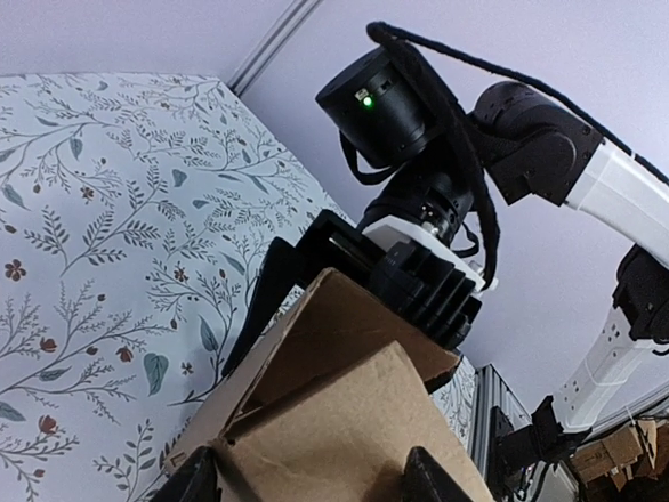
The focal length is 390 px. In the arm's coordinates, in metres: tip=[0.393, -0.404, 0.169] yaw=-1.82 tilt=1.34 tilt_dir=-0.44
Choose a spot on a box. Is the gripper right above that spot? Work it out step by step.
Box: at (311, 428)
Spot straight below the gripper: (310, 468)
Error right in the image ≈ -0.007 m
Error up in the image ≈ 0.007 m
Image right, in the arm's axes = (cos(yaw), sin(yaw)) = (cos(-1.82), sin(-1.82)) = (-0.247, -0.969)
Image up, in the arm's axes = (-sin(yaw), cos(yaw)) = (0.969, -0.247)
Move = error right × image right + error up × image up = -0.007 × (-0.247, -0.969) + 0.007 × (0.969, -0.247) = (0.009, 0.005) m
New position = tip + move = (0.393, -0.404) + (0.009, 0.005) = (0.402, -0.399) m
Distance to move = √(0.009² + 0.005²) = 0.010 m
Lined up (within 0.02 m)? 0.010 < 0.02, so yes
